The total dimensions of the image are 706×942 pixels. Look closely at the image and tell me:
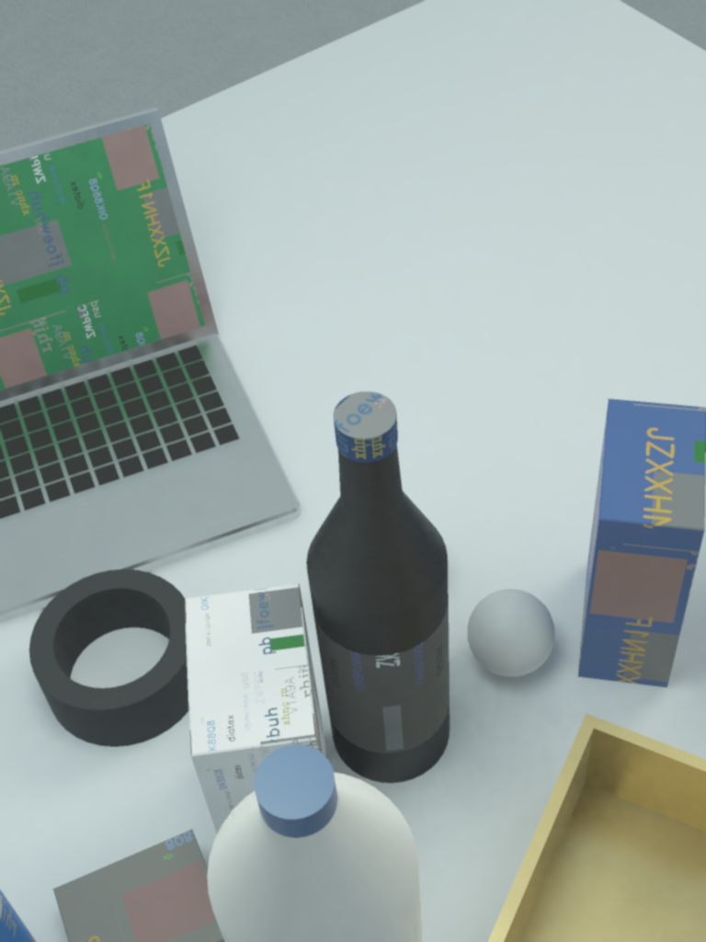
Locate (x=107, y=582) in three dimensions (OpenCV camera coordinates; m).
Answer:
(-0.164, 0.075, 0.870)

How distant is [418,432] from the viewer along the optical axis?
1002 mm

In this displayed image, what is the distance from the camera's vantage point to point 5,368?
3.361 ft

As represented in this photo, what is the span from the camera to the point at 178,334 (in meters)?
1.060

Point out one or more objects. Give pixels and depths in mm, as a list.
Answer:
- bottle (381, 605): 670 mm

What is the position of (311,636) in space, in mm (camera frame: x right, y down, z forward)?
(-29, 113, 889)

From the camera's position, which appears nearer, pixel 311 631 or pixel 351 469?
pixel 351 469

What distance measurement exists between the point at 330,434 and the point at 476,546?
0.507 feet

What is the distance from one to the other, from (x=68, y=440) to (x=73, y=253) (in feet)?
0.472

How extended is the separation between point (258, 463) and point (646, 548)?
34.0 centimetres

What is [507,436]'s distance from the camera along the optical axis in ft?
3.260

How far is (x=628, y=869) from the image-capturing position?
30.22 inches

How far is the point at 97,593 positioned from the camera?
0.867 metres

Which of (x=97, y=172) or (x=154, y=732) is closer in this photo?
(x=154, y=732)

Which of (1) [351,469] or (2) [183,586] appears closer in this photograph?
(1) [351,469]

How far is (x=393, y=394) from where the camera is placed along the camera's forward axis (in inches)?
40.53

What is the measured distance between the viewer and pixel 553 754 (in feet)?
2.695

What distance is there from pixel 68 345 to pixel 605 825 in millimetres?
550
